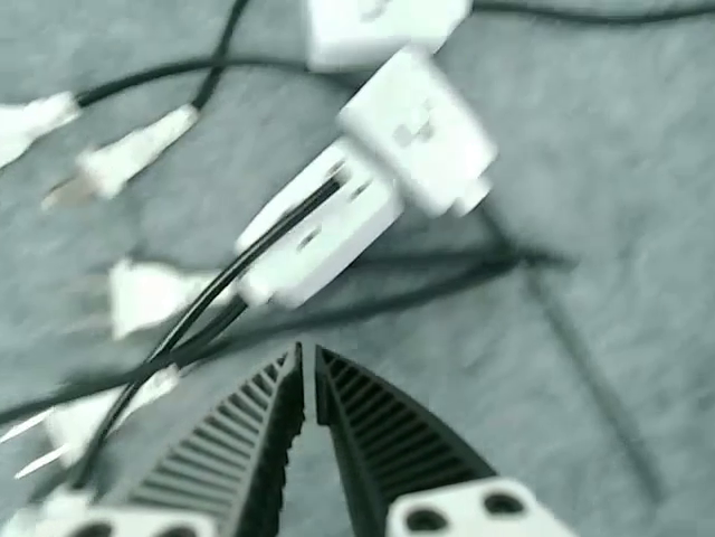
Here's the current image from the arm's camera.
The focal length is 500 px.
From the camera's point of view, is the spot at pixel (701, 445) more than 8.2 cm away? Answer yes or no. yes
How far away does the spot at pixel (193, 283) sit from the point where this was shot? 0.176 m
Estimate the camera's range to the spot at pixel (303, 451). 0.179 m
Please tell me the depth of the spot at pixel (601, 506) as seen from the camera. 0.190 m
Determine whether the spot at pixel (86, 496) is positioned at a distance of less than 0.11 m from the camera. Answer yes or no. no
